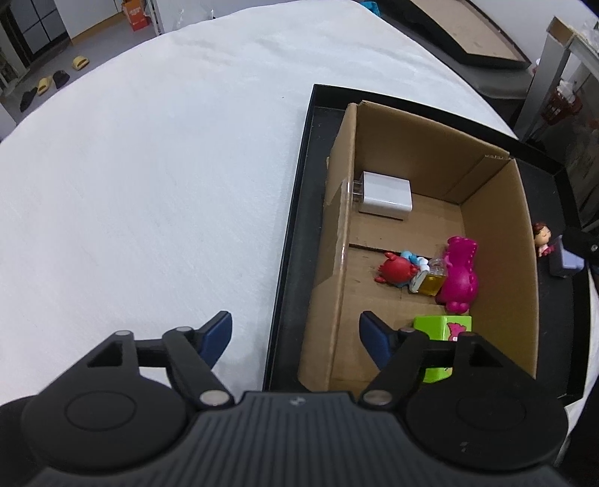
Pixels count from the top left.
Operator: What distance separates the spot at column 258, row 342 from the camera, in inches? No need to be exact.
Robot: 8
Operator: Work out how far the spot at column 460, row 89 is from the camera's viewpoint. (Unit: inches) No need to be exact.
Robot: 13
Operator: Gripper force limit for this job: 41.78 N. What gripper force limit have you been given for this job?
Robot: My gripper force limit for this job is 41.78 N.
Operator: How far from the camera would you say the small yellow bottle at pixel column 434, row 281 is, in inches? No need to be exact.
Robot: 8
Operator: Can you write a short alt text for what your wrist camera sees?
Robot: A two-fingered gripper over an open box of small colourful items on a white-covered table.
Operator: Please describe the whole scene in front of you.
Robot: I'm looking down at a white-covered table where an open cardboard box sits in a black tray. Inside the box are a white block with metal prongs, a few small toys, a little bottle with amber contents and a bright green box. Beyond the table I can see part of the floor with some slippers on it, and my own gripper fingers are at the bottom of the view.
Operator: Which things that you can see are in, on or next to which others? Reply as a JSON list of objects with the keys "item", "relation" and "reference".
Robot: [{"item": "cardboard box", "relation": "in", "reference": "black tray"}, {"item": "black tray", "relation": "on", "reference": "white-covered table"}, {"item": "white block with prongs", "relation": "in", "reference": "cardboard box"}, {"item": "magenta toy", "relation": "next to", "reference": "small amber bottle"}, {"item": "green box", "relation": "in", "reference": "cardboard box"}]
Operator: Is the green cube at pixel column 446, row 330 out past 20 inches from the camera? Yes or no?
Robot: no
